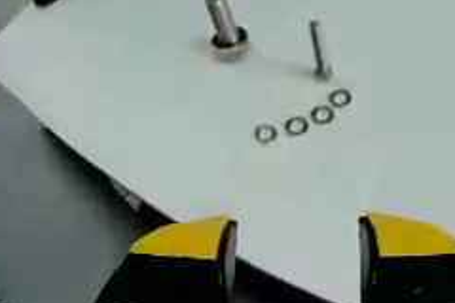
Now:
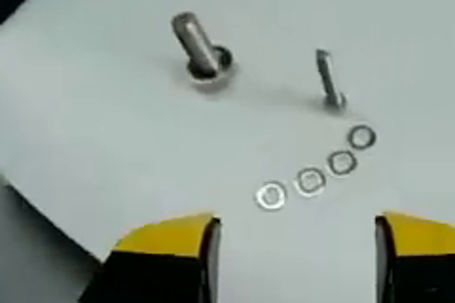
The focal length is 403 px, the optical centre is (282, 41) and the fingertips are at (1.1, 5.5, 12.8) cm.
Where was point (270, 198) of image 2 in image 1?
[264, 137]
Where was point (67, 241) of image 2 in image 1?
[96, 173]
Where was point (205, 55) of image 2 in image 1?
[227, 29]
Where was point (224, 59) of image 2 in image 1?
[241, 37]
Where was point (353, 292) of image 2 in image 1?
[323, 213]
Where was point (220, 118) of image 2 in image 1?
[232, 82]
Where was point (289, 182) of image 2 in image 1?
[279, 126]
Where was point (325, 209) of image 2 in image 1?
[307, 149]
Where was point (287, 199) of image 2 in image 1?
[277, 139]
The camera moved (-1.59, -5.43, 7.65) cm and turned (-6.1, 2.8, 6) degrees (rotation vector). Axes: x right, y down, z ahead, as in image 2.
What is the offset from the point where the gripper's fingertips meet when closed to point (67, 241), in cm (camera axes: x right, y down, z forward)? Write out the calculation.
Same point in image 1: (96, 173)
Lens distortion: too large to triangulate
Depth: about 25.0 cm
Right of the camera: about -16.6 cm
Down from the camera: about 15.5 cm
From the fingertips = (right, down, depth) - fingertips = (-16.6, 15.5, 25.0) - (1.1, 5.5, 12.8) = (-17.7, 10.0, 12.2) cm
Between the fingers? no
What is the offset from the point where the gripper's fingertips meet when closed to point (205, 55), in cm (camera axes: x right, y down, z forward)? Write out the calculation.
Same point in image 1: (227, 29)
Lens distortion: small
Corrected for the turn = (227, 29) rotated by (6.1, -2.8, -6) degrees = (203, -7)
Shift in y = -7 - 55 = -62 px
Pixels from centre = -7 - 41 = -48 px
Depth = (focal length * move down - pixels from centre * move ahead) / shift = (403 * (-5.43) - (-48) * 7.65) / (-62) = (-2188.29 - (-367.2)) / (-62) = -1821.09 / (-62) = 29.4 cm
Right of the camera = (x - centre x) * depth / focal length = (205 - 282) * 29.4 / 403 = -5.6 cm
Down from the camera = (y - centre y) * depth / focal length = (55 - 41) * 29.4 / 403 = 1.0 cm
From the fingertips = (right, down, depth) - fingertips = (-5.6, 1.0, 29.4) - (1.1, 5.5, 12.8) = (-6.7, -4.5, 16.6) cm
Between the fingers? no
